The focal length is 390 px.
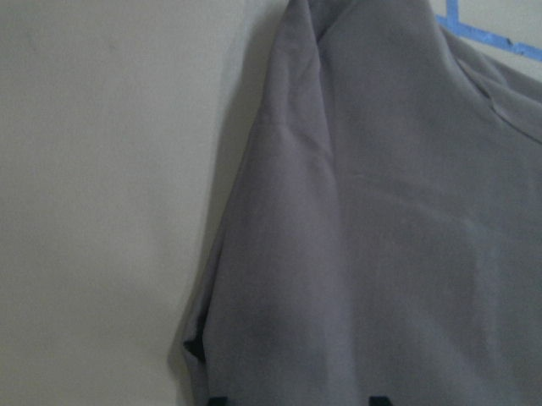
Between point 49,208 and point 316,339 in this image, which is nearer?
point 49,208

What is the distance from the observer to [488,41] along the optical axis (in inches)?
10.34

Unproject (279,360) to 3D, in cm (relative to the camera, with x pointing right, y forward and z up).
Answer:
(0.4, 18.1, -7.2)

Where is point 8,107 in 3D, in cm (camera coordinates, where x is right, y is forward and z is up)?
(-11.0, 16.5, 4.1)

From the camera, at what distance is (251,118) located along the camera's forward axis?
7.84 inches

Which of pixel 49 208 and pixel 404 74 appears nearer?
pixel 49 208

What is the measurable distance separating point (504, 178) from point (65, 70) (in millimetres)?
251

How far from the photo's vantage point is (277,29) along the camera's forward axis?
0.658ft

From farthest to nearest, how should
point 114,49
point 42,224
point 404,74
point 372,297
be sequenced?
point 404,74 → point 372,297 → point 114,49 → point 42,224

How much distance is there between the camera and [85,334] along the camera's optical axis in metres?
0.161

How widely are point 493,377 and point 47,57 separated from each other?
0.925ft

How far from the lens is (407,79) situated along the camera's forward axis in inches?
8.96

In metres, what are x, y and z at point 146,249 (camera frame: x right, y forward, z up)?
(-0.055, 0.174, -0.020)

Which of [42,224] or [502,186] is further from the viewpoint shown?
[502,186]

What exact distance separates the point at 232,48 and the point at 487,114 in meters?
0.164

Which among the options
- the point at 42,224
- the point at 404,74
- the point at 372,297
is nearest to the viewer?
the point at 42,224

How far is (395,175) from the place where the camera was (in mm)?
221

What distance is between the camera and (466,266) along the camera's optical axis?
0.743ft

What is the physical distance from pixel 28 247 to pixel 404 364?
0.186 metres

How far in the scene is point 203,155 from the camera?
0.188 m

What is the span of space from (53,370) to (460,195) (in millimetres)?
224

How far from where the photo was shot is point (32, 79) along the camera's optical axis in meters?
0.169

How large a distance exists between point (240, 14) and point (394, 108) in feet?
0.326
